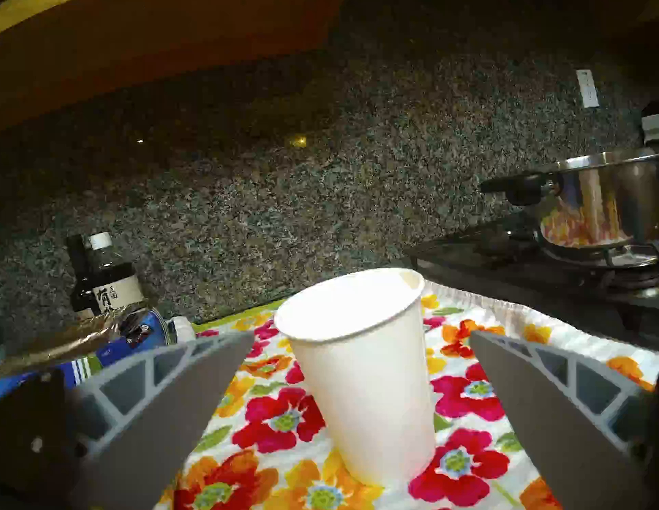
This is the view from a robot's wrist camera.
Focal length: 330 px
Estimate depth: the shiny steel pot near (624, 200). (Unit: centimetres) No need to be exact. roughly 25 centimetres
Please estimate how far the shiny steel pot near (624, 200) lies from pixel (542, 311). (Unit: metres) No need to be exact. roughly 0.13 metres
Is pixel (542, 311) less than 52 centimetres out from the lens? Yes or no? yes
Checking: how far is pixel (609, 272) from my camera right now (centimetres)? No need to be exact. roughly 27 centimetres
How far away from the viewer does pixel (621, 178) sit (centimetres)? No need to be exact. roughly 24 centimetres
